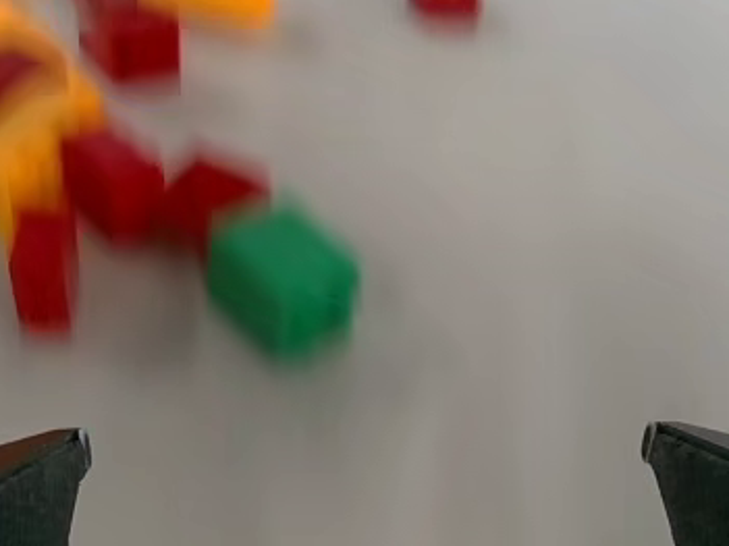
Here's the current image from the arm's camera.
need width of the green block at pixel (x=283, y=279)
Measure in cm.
~5.1 cm
